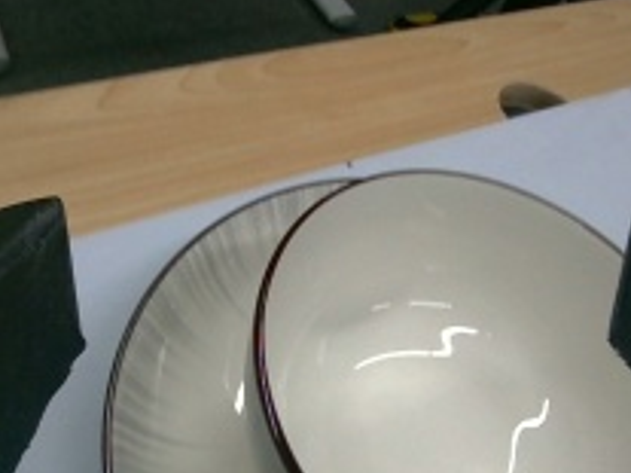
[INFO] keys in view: No.
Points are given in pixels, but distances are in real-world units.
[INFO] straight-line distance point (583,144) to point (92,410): 26.5 centimetres.
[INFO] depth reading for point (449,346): 22.0 centimetres.
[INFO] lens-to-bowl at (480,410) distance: 21.5 centimetres.
